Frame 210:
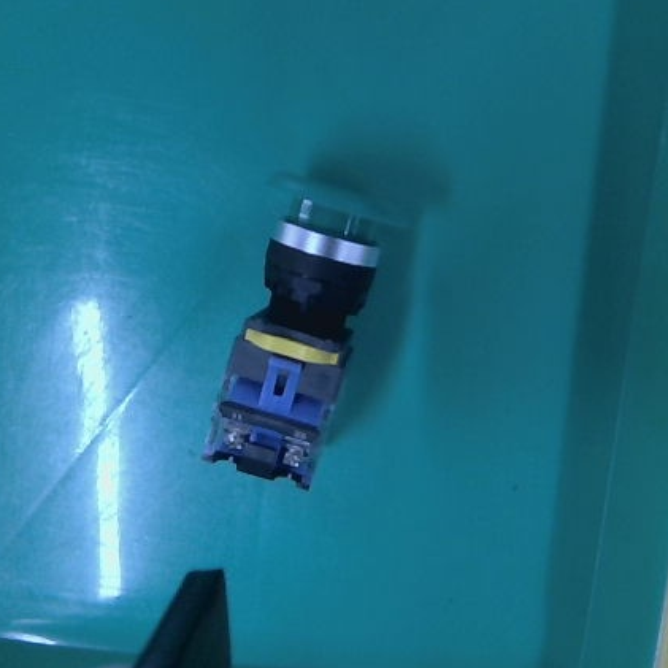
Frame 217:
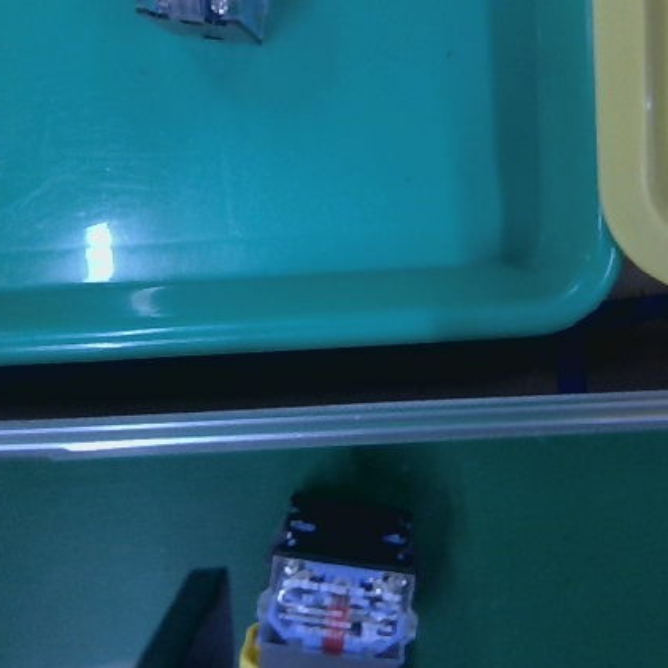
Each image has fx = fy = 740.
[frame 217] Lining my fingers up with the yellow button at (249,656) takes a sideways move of 2 in to the left.
